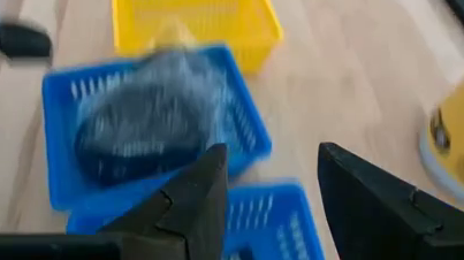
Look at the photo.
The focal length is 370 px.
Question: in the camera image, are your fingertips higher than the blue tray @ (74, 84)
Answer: No.

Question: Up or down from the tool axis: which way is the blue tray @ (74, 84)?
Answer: Down.

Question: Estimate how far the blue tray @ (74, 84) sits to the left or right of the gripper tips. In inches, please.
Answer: 5.5 inches to the left.

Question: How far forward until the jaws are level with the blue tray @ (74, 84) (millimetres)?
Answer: 182 millimetres.

